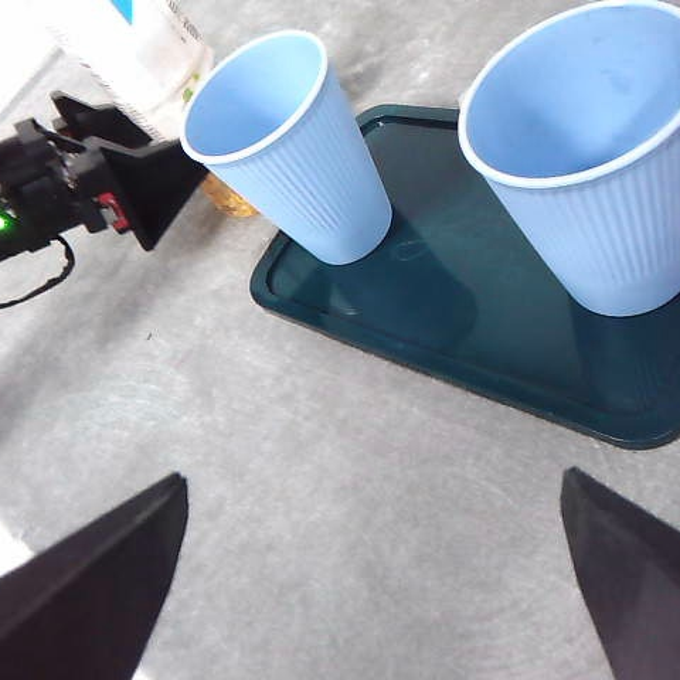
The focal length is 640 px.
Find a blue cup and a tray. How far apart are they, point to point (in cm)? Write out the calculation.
Blue cup: pixel (329, 201), depth ~ 33.3 cm
Tray: pixel (455, 298), depth ~ 33.7 cm
Gap in the image plane ~ 8.3 cm
Depth gap = 33.7 - 33.3 = 0.4 cm
Total distance = sqrt(gap in the image plane**2 + depth gap**2) = sqrt(8.3**2 + 0.4**2) = 8.3 cm
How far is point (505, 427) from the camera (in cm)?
29.4
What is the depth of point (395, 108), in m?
0.428
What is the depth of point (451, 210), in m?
0.368
